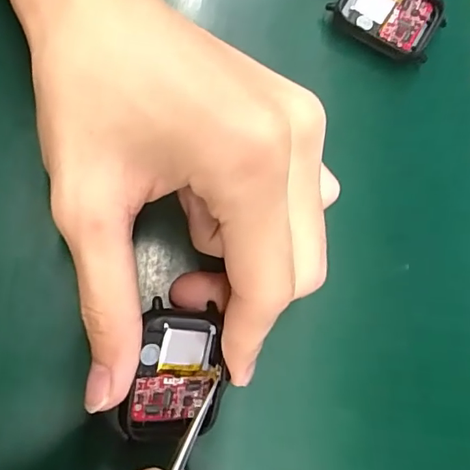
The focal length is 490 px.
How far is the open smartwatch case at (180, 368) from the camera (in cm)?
17.4
